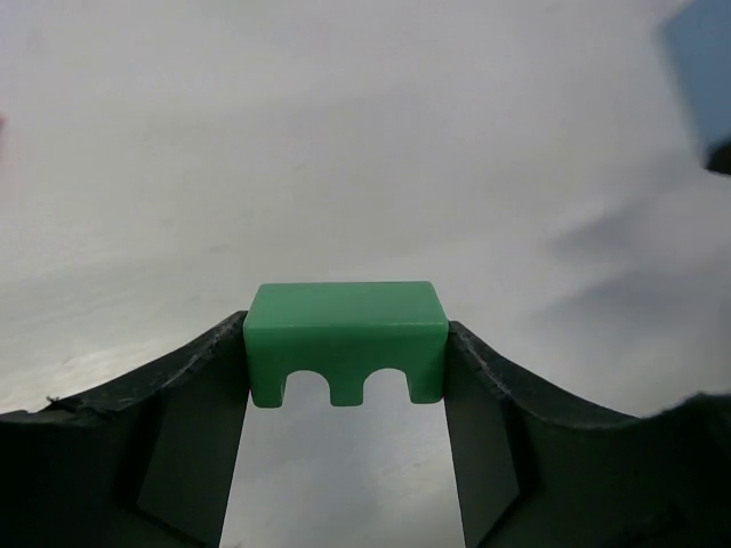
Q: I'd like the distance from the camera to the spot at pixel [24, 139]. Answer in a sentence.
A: As far as I can tell, the spot at pixel [24, 139] is 24.6 cm from the camera.
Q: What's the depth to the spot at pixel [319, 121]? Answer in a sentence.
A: The spot at pixel [319, 121] appears at a camera distance of 32.4 cm.
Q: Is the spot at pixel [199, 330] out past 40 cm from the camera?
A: No.
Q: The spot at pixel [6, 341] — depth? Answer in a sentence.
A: The range from the camera to the spot at pixel [6, 341] is 21.7 cm.
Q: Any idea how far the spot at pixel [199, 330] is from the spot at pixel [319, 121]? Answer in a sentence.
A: The actual distance between the spot at pixel [199, 330] and the spot at pixel [319, 121] is close to 17.1 cm.
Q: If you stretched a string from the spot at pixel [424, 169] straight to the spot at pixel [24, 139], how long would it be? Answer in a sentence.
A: The 3D distance between the spot at pixel [424, 169] and the spot at pixel [24, 139] comes to 25.6 cm.
